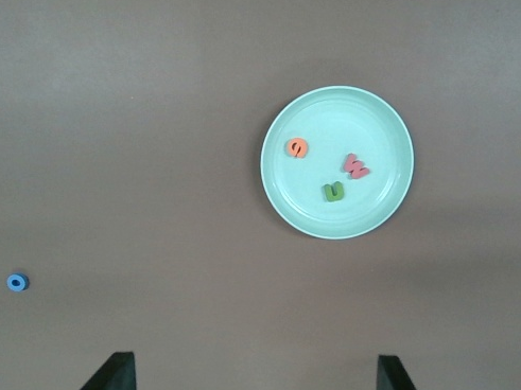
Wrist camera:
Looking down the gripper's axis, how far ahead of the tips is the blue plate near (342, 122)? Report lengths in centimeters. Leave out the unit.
38.9
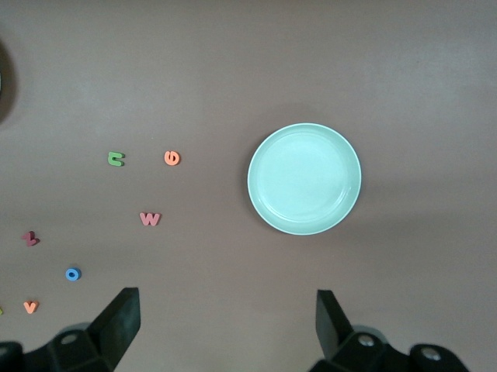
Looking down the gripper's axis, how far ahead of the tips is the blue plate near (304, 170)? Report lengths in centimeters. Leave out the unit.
38.1
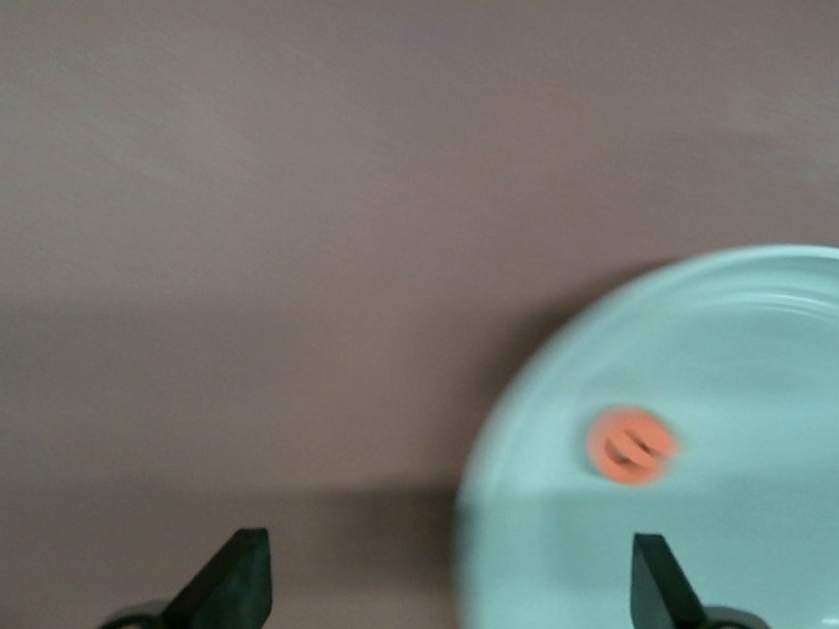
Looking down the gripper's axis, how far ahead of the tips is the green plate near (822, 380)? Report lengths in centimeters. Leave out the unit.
4.8
